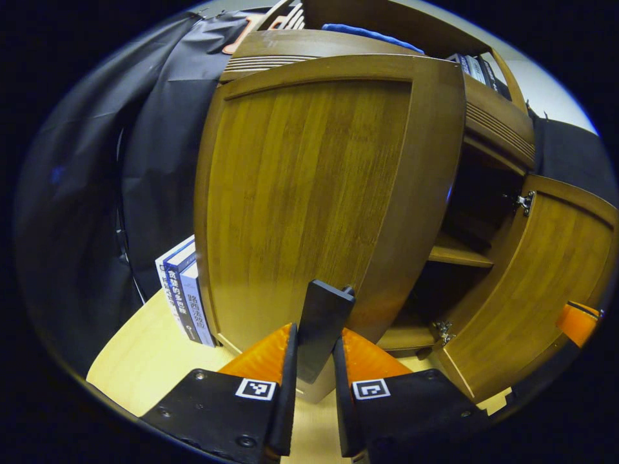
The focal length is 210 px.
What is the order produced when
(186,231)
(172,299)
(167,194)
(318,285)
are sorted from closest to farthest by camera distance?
(318,285)
(172,299)
(167,194)
(186,231)

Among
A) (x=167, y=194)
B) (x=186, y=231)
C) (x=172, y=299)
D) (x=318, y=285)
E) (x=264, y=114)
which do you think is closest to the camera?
(x=318, y=285)

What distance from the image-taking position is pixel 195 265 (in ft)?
1.12

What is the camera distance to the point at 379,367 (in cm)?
7.6

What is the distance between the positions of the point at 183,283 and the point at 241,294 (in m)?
0.17

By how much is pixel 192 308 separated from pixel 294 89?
1.414ft

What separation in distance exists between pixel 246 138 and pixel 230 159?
33 mm

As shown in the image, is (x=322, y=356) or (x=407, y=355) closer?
(x=322, y=356)

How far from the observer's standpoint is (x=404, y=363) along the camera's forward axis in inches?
15.26

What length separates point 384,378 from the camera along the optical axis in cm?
6.1

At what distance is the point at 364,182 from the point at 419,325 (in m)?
0.51

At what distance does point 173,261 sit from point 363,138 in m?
0.36

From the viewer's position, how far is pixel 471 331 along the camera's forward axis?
0.28 metres

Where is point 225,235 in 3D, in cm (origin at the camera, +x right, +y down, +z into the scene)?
(-9.5, 0.4, 22.0)

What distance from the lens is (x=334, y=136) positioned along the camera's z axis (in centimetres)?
12.0

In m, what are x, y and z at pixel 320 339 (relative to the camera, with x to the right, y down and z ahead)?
(0.006, 0.077, 0.113)

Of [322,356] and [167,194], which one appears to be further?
[167,194]

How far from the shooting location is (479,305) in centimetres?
28.8

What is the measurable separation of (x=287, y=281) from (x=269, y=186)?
92 millimetres

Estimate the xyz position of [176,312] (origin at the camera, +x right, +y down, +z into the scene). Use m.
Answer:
(-0.305, 0.208, 0.368)

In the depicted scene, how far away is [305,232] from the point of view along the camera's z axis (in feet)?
0.49

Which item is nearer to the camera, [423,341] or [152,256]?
[423,341]

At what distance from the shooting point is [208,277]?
28.0 centimetres
